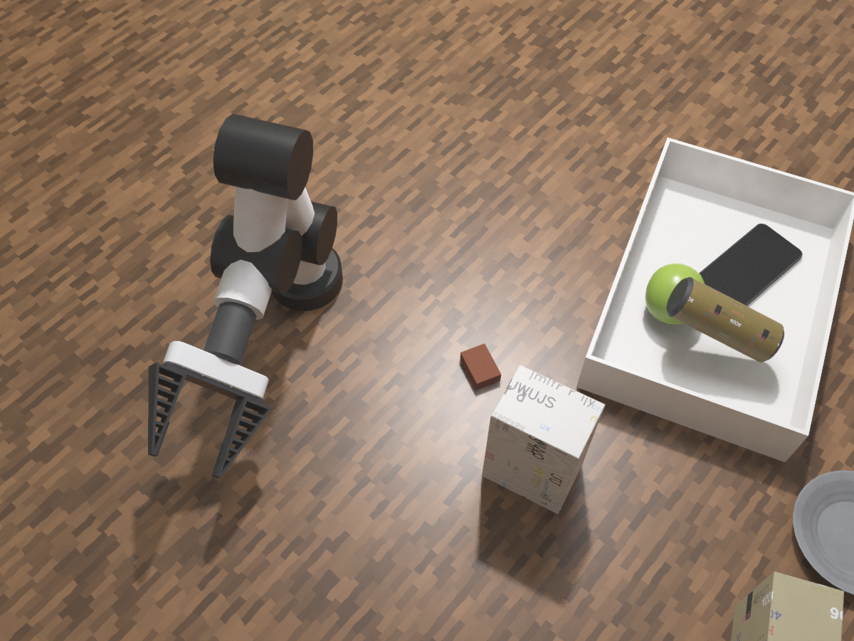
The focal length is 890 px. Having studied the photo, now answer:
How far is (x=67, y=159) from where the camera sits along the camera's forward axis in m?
1.310

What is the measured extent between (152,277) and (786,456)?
834mm

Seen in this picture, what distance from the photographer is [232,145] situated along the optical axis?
2.964 ft

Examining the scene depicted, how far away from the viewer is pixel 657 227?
1245 millimetres

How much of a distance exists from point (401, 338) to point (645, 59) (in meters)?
0.646

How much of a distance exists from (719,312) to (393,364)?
1.312ft

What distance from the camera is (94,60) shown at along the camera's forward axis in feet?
4.660

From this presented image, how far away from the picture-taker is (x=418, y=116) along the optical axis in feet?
4.460

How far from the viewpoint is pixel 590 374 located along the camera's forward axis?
1077 mm

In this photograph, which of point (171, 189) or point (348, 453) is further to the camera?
point (171, 189)

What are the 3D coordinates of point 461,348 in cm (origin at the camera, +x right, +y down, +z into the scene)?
(4.4, 3.6, 114.3)

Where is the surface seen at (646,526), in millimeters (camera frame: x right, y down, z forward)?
(251, 235, 1019)

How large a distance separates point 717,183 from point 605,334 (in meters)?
0.299

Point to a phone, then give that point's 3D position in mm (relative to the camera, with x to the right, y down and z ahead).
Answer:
(751, 264), at (437, -75, 1202)

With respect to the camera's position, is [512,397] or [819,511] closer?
[512,397]

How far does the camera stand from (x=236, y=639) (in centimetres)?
95.1

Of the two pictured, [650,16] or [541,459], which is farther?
[650,16]

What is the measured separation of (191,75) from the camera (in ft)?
4.608

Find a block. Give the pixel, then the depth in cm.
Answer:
(480, 366), 110.9 cm
